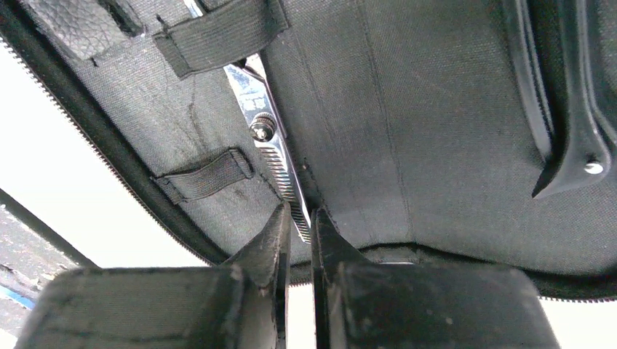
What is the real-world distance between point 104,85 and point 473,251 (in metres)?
0.175

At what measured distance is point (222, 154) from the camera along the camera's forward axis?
128mm

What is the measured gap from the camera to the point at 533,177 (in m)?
0.119

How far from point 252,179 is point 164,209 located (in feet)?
0.147

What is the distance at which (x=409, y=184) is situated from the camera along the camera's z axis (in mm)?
137

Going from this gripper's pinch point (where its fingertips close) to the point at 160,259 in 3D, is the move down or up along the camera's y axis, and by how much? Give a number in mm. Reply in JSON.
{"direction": "down", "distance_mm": 33}

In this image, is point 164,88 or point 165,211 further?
point 165,211

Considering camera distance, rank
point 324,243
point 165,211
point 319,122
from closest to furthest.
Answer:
point 324,243 → point 319,122 → point 165,211

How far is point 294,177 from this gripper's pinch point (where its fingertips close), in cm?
2.3

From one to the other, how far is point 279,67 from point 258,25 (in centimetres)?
1.5

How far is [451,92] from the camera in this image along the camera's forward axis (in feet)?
0.345

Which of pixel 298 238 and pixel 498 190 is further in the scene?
pixel 298 238

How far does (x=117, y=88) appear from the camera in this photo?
11.4cm

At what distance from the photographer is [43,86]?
106mm

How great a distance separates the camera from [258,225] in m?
0.162

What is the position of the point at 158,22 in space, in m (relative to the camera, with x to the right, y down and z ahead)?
(-0.047, -0.048, 0.097)

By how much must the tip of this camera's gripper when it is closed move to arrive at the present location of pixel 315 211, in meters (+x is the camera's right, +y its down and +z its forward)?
(0.005, -0.002, -0.018)

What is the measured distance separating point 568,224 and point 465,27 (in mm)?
96

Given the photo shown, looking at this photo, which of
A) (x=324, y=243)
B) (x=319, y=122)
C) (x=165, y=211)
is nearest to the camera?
(x=324, y=243)

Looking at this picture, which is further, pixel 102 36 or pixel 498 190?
pixel 498 190

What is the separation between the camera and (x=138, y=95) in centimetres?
11.5

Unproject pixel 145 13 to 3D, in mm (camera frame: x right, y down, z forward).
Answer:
(-51, -50, 96)

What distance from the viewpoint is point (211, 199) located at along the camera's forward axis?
0.488 feet

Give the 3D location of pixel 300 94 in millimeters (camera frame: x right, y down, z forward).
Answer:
(-3, -29, 114)

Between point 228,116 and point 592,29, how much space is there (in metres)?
0.113

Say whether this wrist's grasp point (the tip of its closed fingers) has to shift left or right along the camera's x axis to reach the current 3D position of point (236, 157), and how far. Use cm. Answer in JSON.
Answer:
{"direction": "left", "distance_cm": 2.7}
